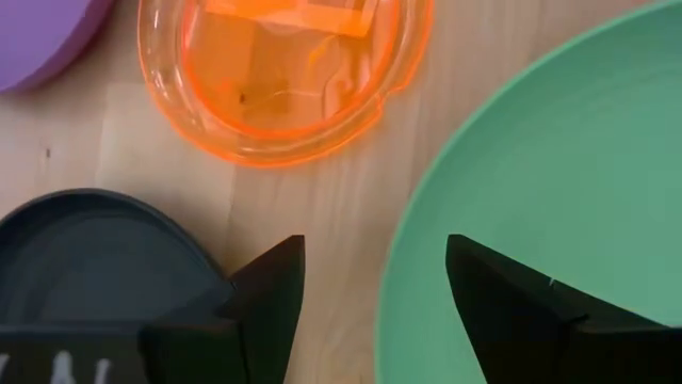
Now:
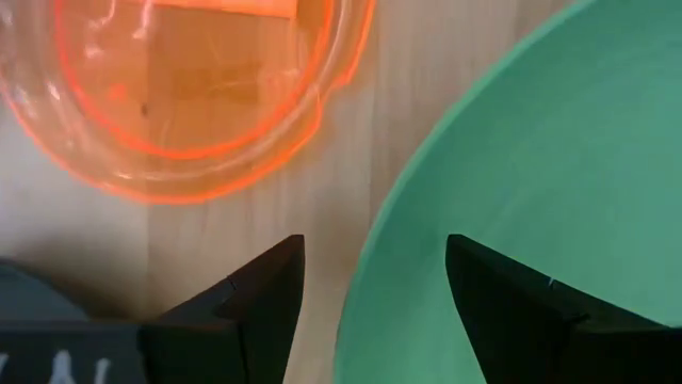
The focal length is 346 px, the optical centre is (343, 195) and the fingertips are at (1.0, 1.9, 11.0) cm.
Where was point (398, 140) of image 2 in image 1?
[434, 140]
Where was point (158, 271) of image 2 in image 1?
[237, 220]
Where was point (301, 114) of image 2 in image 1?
[363, 111]
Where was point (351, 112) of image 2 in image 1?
[402, 112]
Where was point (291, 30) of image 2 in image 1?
[362, 49]
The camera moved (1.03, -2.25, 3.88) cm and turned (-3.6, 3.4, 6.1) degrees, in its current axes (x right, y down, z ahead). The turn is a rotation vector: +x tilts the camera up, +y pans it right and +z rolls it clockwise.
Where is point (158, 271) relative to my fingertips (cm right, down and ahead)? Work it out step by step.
Same point in image 1: (237, 220)
Lens distortion: small
Corrected for the turn = (237, 220) rotated by (3.6, -3.4, -6.1) degrees = (217, 211)
Shift in y = 211 - 271 = -60 px
Pixels from centre = 211 - 195 = 16 px
Depth = (focal length * move down - pixels from centre * move ahead) / shift = (346 * (-2.25) - 16 * 3.88) / (-60) = (-778.5 - 62.08) / (-60) = -840.58 / (-60) = 14.0 cm
Right of the camera = (x - centre x) * depth / focal length = (158 - 343) * 14.0 / 346 = -7.5 cm
Down from the camera = (y - centre y) * depth / focal length = (271 - 195) * 14.0 / 346 = 3.1 cm
Offset = (right, down, depth) - fingertips = (-7.5, 3.1, 14.0) - (1.0, 1.9, 11.0) = (-8.5, 1.2, 3.0) cm
If I closed now, would that point be between the fingertips? no
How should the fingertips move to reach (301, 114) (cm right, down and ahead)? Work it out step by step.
Same point in image 1: (363, 111)
Lens distortion: small
Corrected for the turn = (363, 111) rotated by (3.6, -3.4, -6.1) degrees = (332, 87)
Shift in x = 332 - 301 = 31 px
Pixels from centre = 332 - 343 = -11 px
Depth = (focal length * move right - pixels from centre * move ahead) / shift = (346 * 1.03 - (-11) * 3.88) / 31 = (356.38 - (-42.68)) / 31 = 399.06 / 31 = 12.9 cm
Right of the camera = (x - centre x) * depth / focal length = (301 - 343) * 12.9 / 346 = -1.6 cm
Down from the camera = (y - centre y) * depth / focal length = (114 - 195) * 12.9 / 346 = -3.0 cm
Offset = (right, down, depth) - fingertips = (-1.6, -3.0, 12.9) - (1.0, 1.9, 11.0) = (-2.6, -4.9, 1.9) cm
If I closed now, would that point be between the fingertips? no
